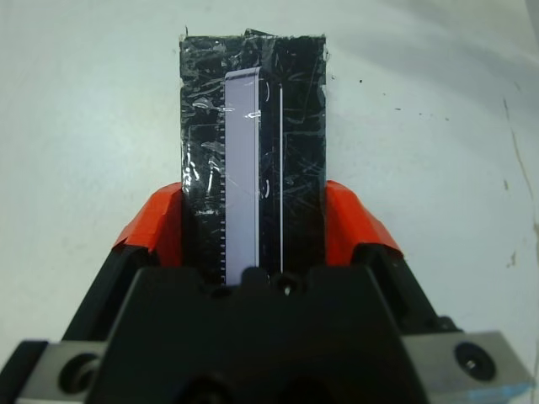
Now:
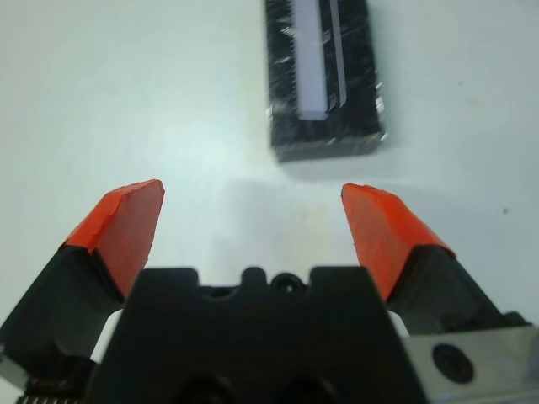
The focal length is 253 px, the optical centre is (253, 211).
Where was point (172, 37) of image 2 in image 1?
[108, 26]
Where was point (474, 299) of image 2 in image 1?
on the gripper
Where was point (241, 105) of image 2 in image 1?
[167, 138]
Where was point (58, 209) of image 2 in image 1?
out of view
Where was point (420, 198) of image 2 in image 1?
hidden
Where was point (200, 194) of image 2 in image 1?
[80, 230]
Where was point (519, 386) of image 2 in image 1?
on the gripper
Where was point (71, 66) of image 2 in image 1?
out of view
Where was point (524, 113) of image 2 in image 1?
[418, 237]
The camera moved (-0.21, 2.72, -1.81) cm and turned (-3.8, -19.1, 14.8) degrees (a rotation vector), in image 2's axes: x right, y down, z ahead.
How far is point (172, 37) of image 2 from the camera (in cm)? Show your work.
Same point in image 1: (108, 26)
Lens distortion: small
Without the rotation = (108, 26) rotated by (3.8, 19.1, -14.8) degrees = (163, 58)
Disparity in y = 58 - 37 = 21 px
Pixels from centre = 58 - 211 = -153 px
Depth = (focal length * move down - pixels from centre * move ahead) / disparity = (253 * 2.72 - (-153) * (-1.81)) / 21 = (688.16 - 276.93) / 21 = 411.23 / 21 = 19.6 cm
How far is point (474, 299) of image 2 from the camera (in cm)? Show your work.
Same point in image 1: it moves with the camera, so can't triangulate
Depth ~ 5.8 cm
